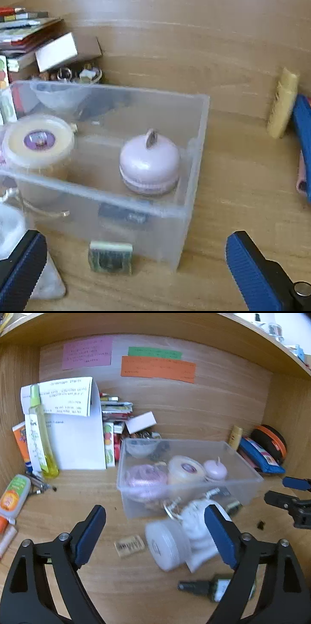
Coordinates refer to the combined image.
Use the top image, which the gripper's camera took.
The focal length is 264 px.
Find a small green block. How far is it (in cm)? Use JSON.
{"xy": [110, 257], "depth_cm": 19.7}
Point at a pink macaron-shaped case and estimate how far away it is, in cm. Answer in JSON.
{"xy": [149, 162], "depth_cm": 24.5}
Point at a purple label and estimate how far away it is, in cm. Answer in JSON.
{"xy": [39, 141], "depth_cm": 22.5}
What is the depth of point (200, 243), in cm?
22.4
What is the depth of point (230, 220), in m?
0.242
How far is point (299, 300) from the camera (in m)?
0.061
